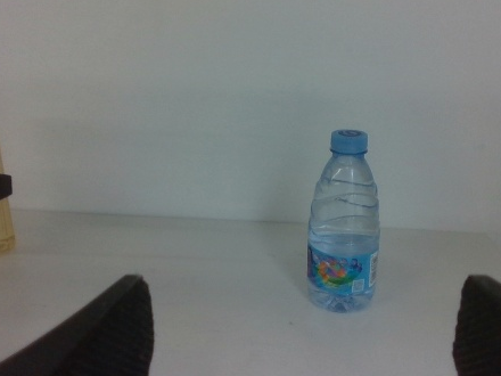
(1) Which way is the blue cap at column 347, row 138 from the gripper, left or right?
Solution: Right.
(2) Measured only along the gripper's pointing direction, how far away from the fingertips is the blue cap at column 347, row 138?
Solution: 322 mm.
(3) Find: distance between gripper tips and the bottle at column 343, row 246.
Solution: 347 mm.
